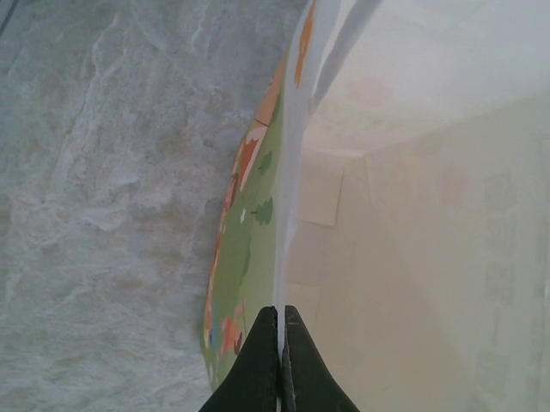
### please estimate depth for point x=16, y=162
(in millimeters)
303 millimeters.

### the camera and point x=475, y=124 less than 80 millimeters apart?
No.

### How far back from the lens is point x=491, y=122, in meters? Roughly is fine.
0.19 meters.

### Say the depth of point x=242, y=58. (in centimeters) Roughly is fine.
37 centimeters.

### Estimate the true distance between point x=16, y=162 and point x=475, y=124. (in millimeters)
369 millimeters.

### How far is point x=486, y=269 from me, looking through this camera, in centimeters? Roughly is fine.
19 centimeters.

